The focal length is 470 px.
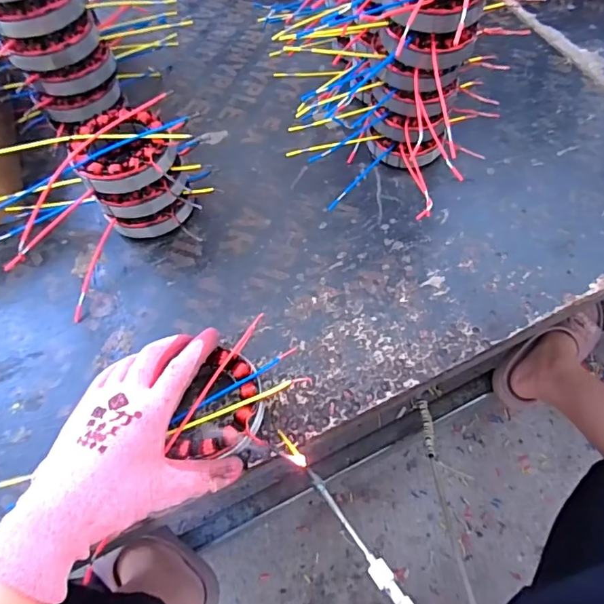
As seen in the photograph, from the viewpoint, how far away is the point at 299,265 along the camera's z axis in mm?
462

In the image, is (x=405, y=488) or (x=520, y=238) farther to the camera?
(x=405, y=488)

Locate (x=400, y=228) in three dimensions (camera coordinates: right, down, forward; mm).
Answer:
(103, -78, 472)

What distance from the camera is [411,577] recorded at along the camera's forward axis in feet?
2.715

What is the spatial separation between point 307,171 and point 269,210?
0.065 metres

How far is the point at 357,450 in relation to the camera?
772mm

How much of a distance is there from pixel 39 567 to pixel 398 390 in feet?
0.840

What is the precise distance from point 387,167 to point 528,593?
0.441 metres

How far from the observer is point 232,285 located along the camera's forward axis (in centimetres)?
45.9

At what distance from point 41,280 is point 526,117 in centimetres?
55.7

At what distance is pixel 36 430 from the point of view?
0.415 m

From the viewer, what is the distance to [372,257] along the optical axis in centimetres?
46.0

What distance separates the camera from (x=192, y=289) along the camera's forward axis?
0.462 m

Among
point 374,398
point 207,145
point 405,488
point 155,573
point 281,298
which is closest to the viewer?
point 374,398

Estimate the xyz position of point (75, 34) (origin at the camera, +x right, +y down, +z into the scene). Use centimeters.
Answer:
(-21.9, -26.4, 45.3)

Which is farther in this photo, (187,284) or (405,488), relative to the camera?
(405,488)

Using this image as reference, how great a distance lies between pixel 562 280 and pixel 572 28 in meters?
0.418

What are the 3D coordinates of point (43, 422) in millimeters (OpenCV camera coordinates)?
(-204, 93, 418)

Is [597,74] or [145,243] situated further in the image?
[597,74]

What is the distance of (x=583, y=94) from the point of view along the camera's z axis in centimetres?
53.0

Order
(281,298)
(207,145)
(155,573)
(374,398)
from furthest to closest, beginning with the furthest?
1. (155,573)
2. (207,145)
3. (281,298)
4. (374,398)

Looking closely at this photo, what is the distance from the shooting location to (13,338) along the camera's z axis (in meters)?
0.449

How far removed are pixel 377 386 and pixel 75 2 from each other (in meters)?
0.455
